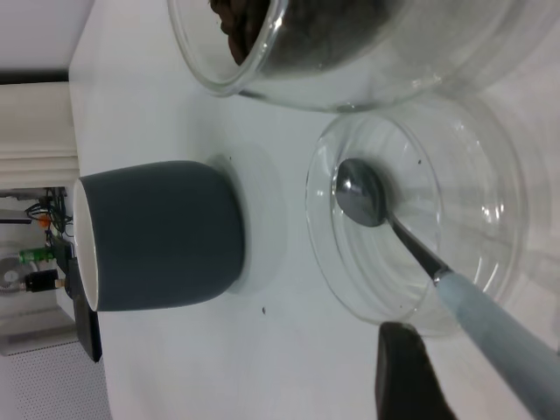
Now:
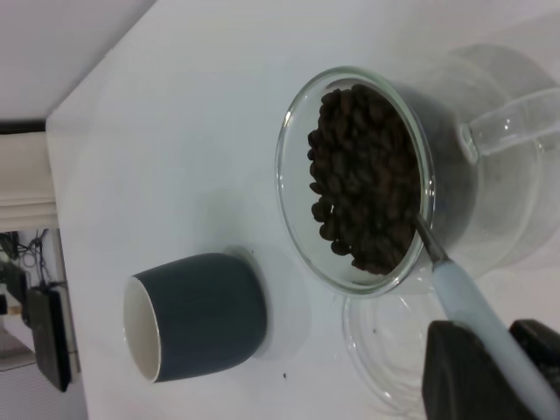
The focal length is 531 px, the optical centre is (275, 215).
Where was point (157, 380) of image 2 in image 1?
[100, 307]
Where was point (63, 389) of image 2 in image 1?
[95, 360]
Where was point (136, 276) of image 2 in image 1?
[79, 178]
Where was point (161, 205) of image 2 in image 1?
[151, 128]
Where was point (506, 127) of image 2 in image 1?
out of view
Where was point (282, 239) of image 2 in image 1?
[258, 132]
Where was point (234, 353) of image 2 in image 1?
[199, 279]
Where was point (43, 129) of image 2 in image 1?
[66, 79]
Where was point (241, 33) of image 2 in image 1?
out of view
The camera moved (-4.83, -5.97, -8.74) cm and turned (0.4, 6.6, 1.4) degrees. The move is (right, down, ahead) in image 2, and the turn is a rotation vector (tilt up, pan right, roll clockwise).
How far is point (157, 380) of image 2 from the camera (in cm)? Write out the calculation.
In image 1: (100, 307)
Lens distortion: small
With the camera's turn undone = (100, 307) rotated by (-0.4, -6.6, -1.4) degrees = (31, 320)
Disparity in x = 31 - 157 = -126 px
Pixels from centre = 31 - 275 = -244 px
Depth = (focal length * move right - pixels from centre * move ahead) / disparity = (531 * (-4.83) - (-244) * (-8.74)) / (-126) = (-2564.73 - 2132.56) / (-126) = -4697.29 / (-126) = 37.3 cm
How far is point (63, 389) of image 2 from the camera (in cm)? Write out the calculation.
In image 1: (95, 360)
Lens distortion: small
With the camera's turn undone = (95, 360) rotated by (-0.4, -6.6, -1.4) degrees = (27, 376)
Disparity in x = 27 - 63 = -36 px
Pixels from centre = 27 - 275 = -248 px
Depth = (focal length * move right - pixels from centre * move ahead) / disparity = (531 * (-4.83) - (-248) * (-8.74)) / (-36) = (-2564.73 - 2167.52) / (-36) = -4732.25 / (-36) = 131.5 cm
